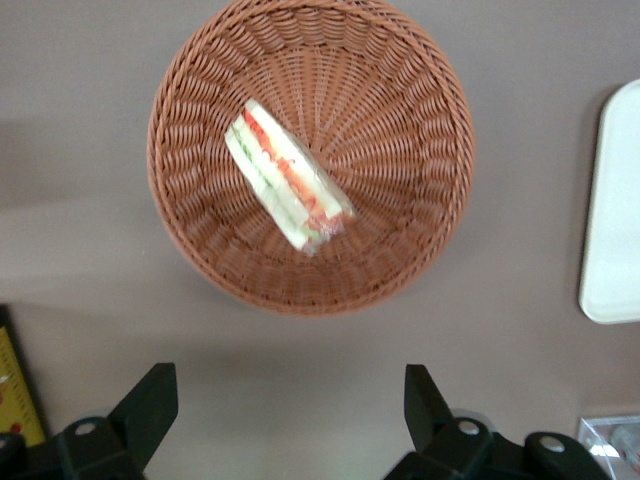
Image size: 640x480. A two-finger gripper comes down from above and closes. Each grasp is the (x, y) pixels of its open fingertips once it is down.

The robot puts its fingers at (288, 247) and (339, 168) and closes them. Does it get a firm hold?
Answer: Yes

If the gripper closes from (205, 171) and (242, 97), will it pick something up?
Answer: No

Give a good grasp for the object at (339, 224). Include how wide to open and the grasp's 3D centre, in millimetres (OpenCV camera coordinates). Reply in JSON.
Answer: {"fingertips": [[267, 229], [342, 171]], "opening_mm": 76, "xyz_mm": [-15, -35, 309]}

